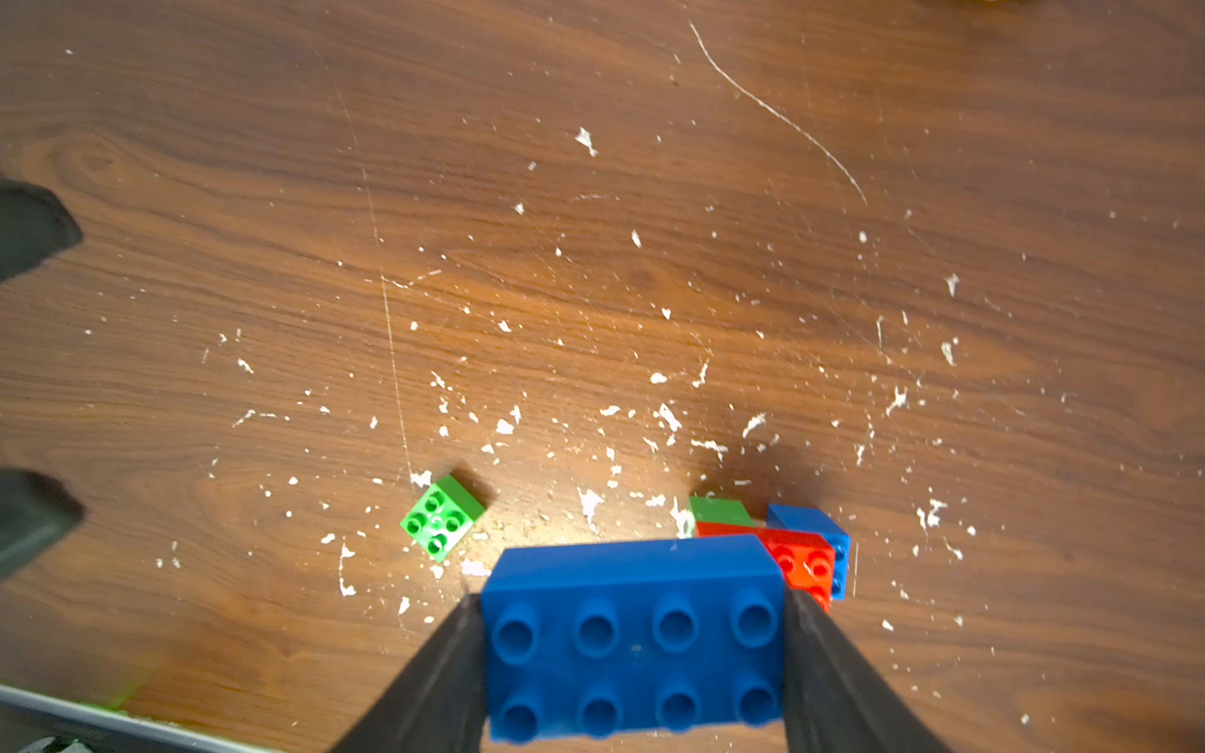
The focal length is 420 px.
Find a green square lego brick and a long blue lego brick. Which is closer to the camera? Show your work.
Green square lego brick: pixel (445, 513), depth ≈ 24.1 cm
Long blue lego brick: pixel (633, 634), depth ≈ 8.5 cm
Compare the depths: 8.5 < 24.1
Answer: long blue lego brick
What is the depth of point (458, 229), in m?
0.254
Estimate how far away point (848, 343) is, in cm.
24.6
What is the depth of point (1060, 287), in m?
0.239
